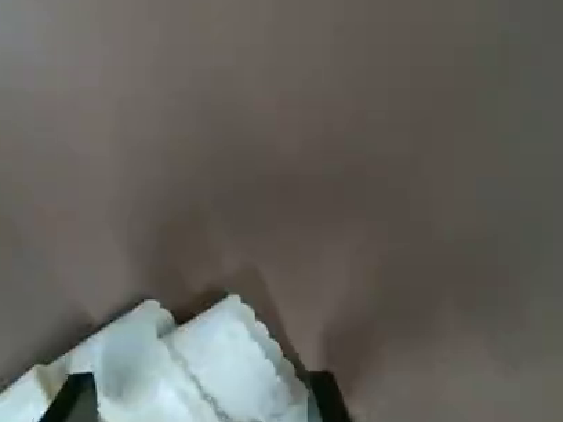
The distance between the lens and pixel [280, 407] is 16 centimeters.
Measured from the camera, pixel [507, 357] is 16 centimeters away.
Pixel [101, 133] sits 17 centimeters from the camera.
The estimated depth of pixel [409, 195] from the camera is 16 centimeters.
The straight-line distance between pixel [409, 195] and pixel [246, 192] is 5 centimeters.
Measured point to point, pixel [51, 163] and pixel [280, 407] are 11 centimeters apart.
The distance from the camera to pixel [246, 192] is 17 centimeters.
